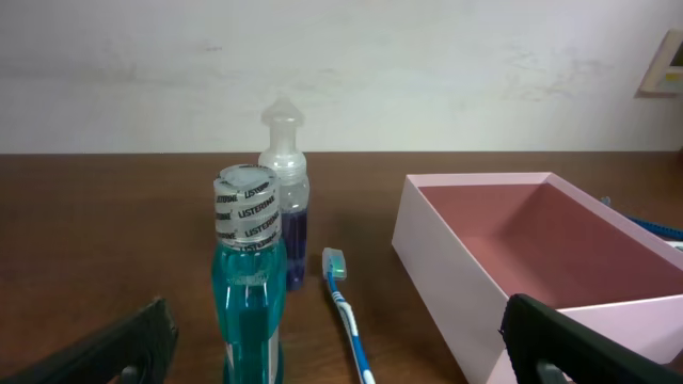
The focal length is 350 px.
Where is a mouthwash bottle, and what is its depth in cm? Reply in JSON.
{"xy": [249, 288], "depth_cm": 16.1}
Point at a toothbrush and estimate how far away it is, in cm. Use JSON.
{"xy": [347, 314], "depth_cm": 30.6}
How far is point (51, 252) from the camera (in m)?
0.353
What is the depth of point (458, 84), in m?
0.640
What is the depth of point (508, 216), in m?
0.431
